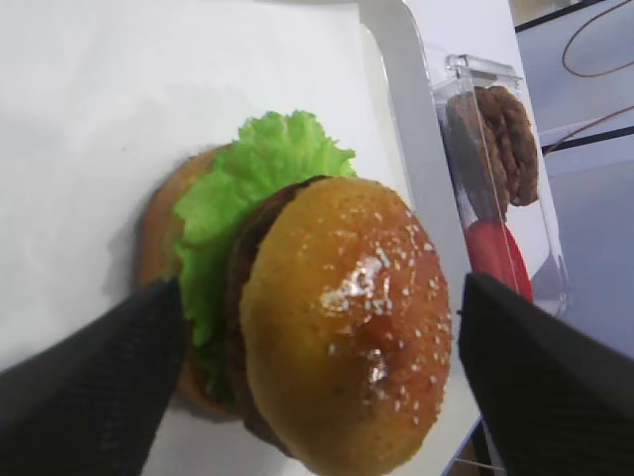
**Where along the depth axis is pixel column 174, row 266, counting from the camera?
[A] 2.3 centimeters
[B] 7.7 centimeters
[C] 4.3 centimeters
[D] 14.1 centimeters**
D

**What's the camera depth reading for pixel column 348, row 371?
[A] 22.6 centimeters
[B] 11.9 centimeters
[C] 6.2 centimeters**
B

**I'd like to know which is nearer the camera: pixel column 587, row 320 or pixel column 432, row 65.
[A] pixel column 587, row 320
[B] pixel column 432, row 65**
B

